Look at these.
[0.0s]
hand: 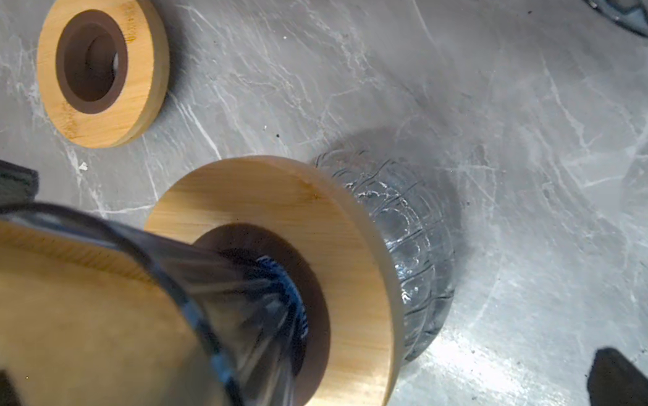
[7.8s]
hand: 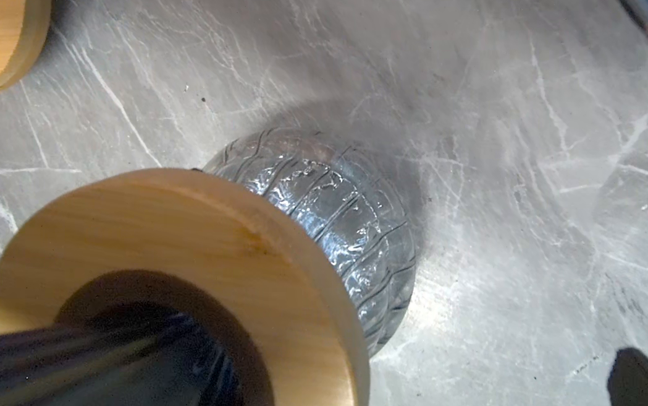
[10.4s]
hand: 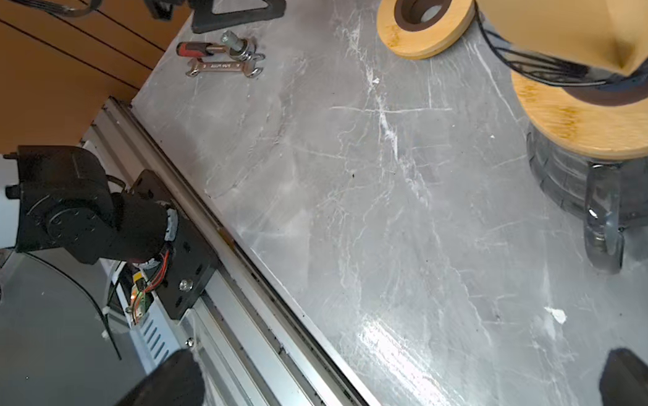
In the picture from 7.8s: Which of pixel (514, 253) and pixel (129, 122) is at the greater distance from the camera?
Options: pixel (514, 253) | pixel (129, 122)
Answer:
pixel (129, 122)
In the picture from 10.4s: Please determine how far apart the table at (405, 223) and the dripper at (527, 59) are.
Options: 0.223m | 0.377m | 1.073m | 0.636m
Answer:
0.223m
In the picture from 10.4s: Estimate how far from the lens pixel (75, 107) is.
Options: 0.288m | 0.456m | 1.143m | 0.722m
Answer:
0.722m
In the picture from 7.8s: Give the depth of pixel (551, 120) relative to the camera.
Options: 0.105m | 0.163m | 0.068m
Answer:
0.163m
